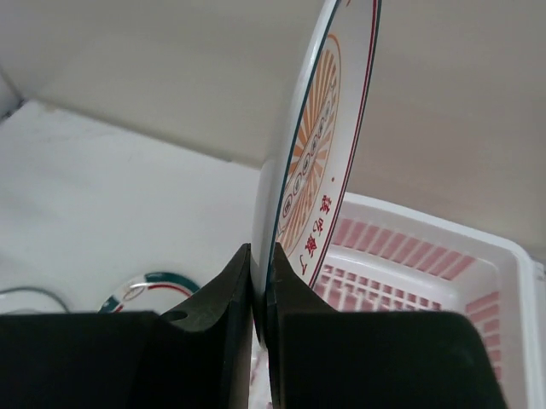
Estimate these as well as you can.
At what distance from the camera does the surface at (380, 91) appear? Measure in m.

Approx. 0.461m

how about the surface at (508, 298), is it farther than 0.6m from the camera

No

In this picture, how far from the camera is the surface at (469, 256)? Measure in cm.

Approx. 47.4cm

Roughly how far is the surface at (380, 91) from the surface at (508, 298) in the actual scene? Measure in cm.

Approx. 31.8cm

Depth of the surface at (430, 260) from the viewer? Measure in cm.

Approx. 51.0cm

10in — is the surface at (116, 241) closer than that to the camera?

No

